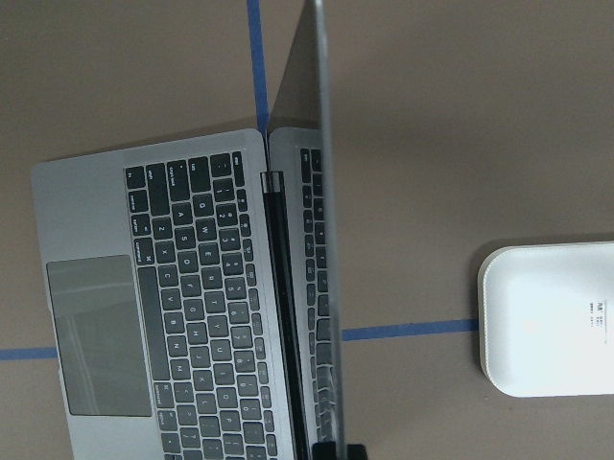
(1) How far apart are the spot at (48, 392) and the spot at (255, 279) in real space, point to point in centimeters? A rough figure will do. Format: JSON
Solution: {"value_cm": 22}
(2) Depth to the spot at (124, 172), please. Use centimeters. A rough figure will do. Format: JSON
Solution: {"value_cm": 38}
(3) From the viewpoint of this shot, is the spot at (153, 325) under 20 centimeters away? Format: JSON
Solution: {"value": false}
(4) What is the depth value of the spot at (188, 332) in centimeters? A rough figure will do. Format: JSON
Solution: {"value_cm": 38}
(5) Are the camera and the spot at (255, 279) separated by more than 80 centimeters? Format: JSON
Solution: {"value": false}
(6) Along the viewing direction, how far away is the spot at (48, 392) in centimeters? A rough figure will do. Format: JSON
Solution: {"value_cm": 40}
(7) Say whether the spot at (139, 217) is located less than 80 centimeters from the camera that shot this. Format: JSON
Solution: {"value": true}
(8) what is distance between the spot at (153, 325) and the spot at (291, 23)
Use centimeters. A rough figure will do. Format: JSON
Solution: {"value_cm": 28}
